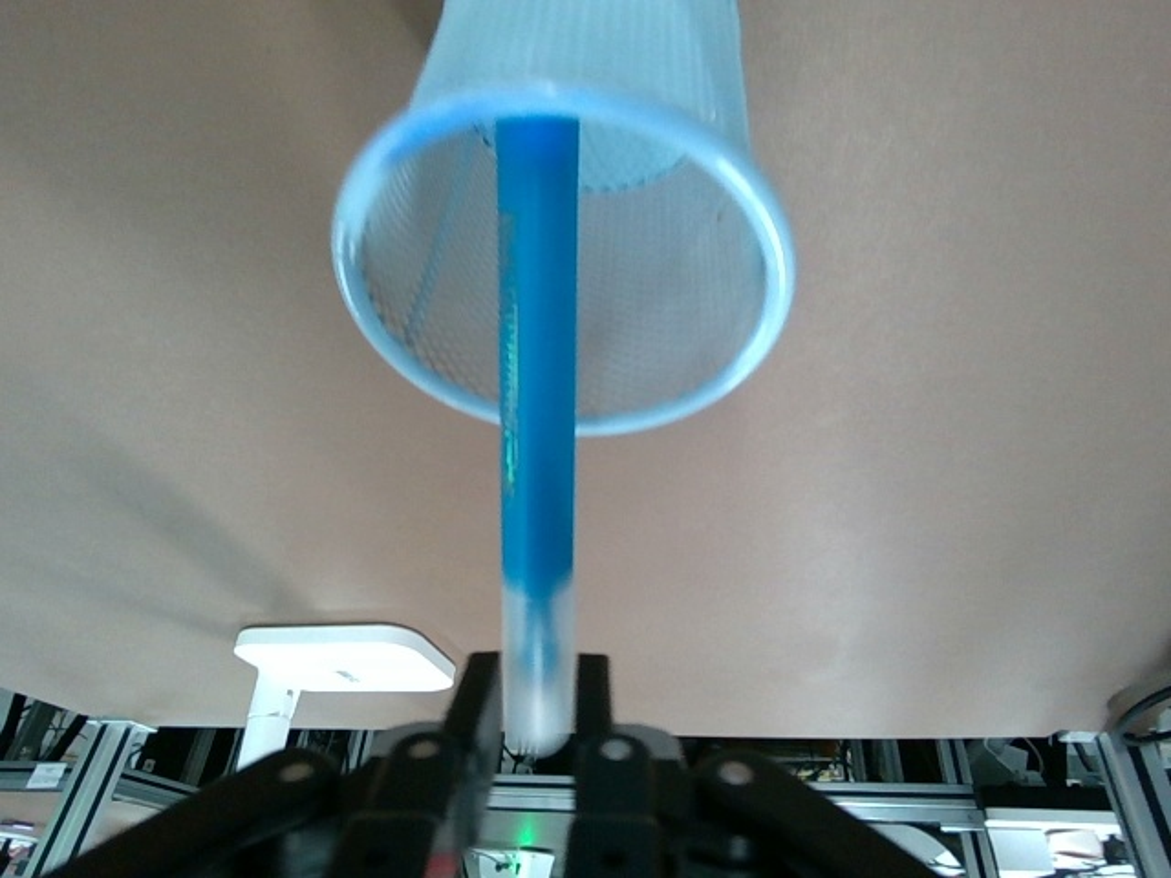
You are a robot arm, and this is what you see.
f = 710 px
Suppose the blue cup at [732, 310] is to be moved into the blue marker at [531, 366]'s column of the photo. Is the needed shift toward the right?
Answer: no
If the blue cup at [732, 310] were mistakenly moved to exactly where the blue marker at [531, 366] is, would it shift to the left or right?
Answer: left
